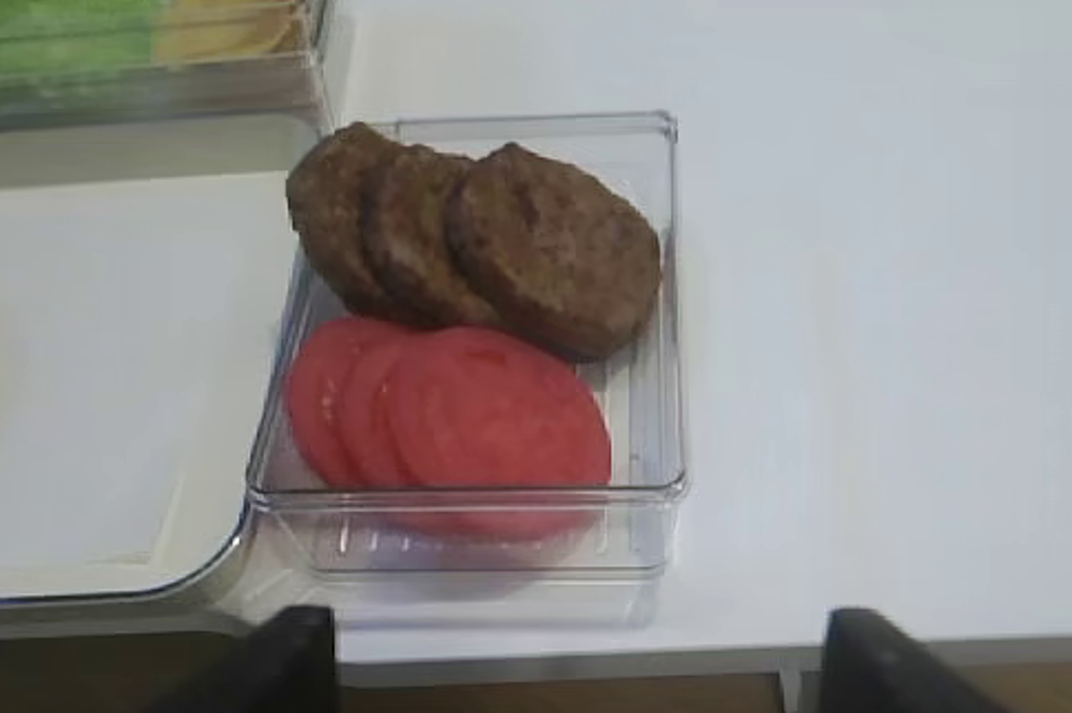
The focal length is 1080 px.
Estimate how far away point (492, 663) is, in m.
0.34
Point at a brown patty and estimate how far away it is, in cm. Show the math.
Pixel: (554, 249)
Edges: (461, 185), (645, 319)
Span in pixels = sqrt((645 - 461)^2 + (319 - 185)^2) = 228 px
Actual span: about 8.3 cm
Depth = focal length * actual span / span in pixels = 1080 * 8.3 / 228 = 39.3 cm
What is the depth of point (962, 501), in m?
0.37
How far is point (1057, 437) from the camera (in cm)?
38.1
